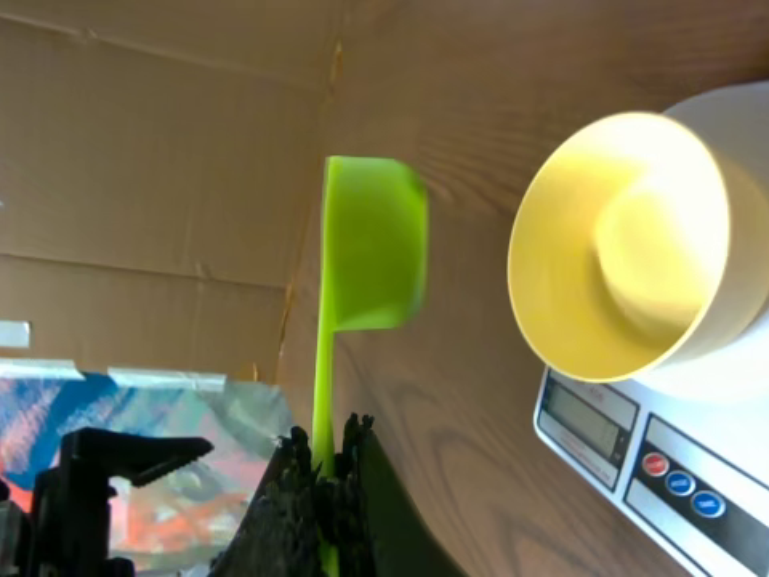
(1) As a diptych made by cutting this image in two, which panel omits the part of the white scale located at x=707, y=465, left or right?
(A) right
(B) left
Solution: B
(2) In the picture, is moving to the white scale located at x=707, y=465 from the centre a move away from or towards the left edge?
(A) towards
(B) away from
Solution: B
